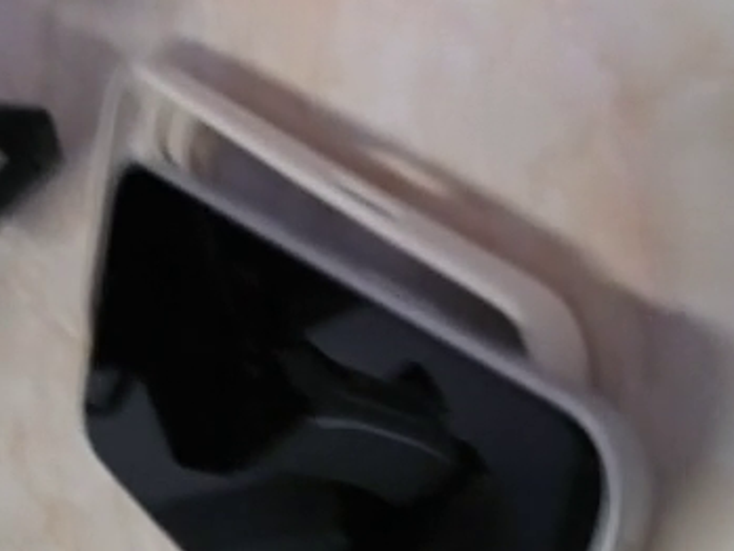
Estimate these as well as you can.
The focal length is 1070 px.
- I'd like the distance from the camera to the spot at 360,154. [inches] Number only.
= 7.9
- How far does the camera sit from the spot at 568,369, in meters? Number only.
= 0.153
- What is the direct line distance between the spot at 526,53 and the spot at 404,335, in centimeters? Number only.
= 4.9
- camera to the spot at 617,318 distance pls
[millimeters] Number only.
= 154
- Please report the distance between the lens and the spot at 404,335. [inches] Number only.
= 6.3
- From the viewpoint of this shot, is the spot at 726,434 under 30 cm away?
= Yes.
